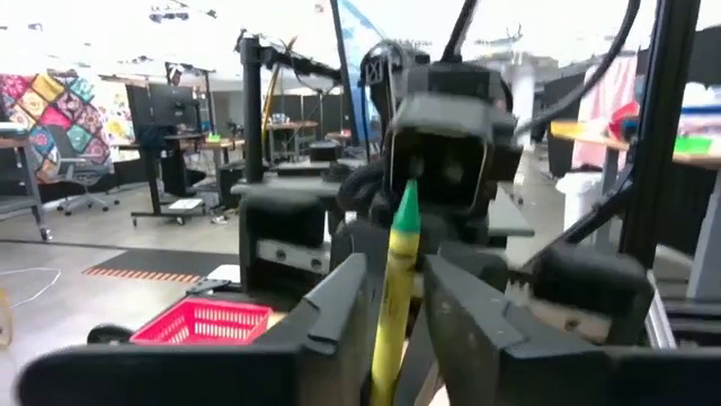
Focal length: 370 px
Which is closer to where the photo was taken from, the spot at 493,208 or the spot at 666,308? the spot at 666,308
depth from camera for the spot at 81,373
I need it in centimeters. 3.5 cm
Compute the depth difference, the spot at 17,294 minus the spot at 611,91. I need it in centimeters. -131.1 cm
